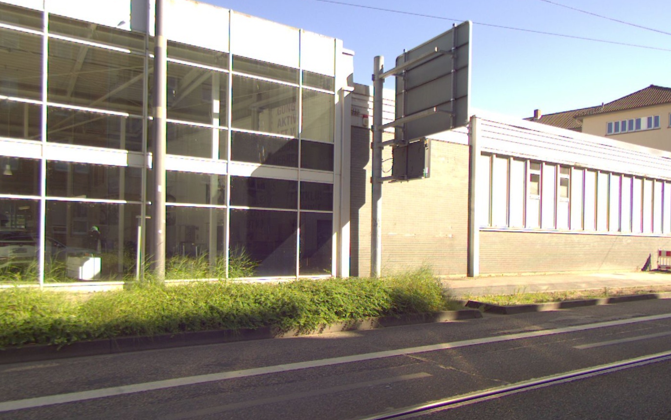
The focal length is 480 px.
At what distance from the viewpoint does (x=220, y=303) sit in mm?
7164

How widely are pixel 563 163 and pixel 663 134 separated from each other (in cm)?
3347

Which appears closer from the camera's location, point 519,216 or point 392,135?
point 392,135

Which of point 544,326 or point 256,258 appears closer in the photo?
point 544,326

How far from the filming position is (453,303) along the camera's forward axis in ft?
33.1

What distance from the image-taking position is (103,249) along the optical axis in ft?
57.3

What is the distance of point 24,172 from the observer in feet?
105

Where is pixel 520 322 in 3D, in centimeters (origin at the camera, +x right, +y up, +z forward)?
(336, -198, 894)

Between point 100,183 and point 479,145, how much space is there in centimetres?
2238

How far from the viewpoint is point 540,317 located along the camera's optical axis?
30.7ft

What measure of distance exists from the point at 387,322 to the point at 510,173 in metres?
13.0

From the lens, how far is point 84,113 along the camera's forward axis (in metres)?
20.9

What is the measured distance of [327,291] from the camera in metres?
8.25

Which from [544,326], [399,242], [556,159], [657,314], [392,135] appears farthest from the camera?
[556,159]

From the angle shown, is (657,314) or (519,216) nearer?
(657,314)

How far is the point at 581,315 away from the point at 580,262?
1371 cm

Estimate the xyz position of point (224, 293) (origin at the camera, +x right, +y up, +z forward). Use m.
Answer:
(-1.77, -1.26, 7.39)

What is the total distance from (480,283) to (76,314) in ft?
37.0

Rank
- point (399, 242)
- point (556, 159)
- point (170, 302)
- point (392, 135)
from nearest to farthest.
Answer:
1. point (170, 302)
2. point (392, 135)
3. point (399, 242)
4. point (556, 159)

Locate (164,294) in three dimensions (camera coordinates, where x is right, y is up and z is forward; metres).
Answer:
(-2.59, -1.23, 6.99)

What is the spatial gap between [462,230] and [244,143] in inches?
341

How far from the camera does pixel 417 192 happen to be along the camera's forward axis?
16.5 metres

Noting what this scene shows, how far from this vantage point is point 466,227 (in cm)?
1793
